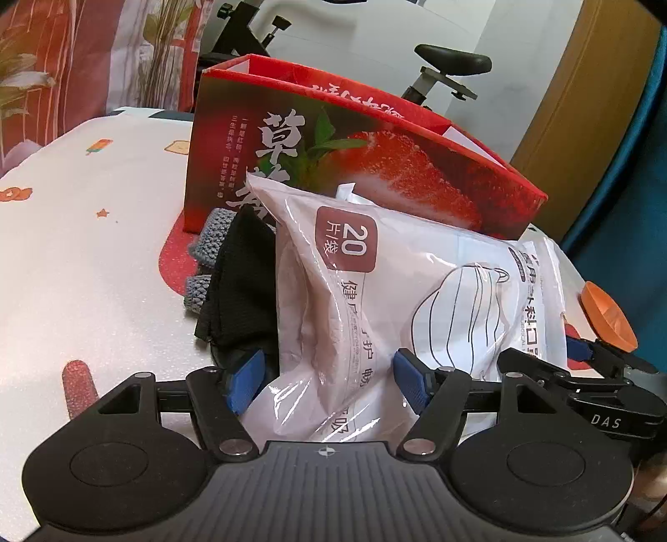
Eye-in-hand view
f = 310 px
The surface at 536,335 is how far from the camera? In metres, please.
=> Approx. 0.19 metres.
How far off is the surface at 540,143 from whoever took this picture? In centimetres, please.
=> Approx. 59 centimetres.
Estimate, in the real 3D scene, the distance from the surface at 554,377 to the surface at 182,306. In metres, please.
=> Approx. 0.23 metres.
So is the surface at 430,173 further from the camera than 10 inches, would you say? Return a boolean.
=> False
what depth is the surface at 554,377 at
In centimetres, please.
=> Approx. 14 centimetres.
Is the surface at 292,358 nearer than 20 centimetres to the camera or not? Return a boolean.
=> True
